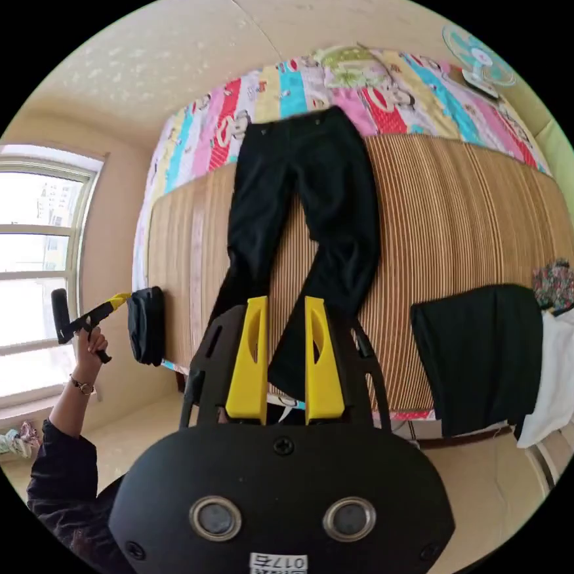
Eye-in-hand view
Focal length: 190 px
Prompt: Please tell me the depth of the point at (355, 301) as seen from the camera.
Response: roughly 15.0 inches

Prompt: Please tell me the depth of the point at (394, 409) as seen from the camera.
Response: roughly 13.1 inches

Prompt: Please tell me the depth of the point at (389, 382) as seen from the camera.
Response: roughly 13.5 inches

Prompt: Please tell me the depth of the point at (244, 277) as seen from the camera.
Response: roughly 19.3 inches

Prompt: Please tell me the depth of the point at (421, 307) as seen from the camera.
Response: roughly 12.5 inches

